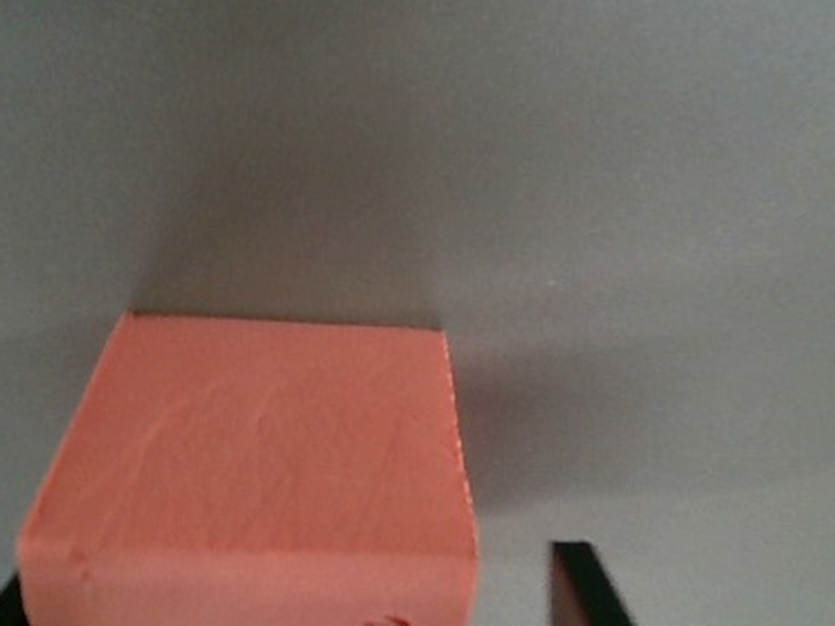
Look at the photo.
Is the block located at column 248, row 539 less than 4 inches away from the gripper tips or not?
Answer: Yes
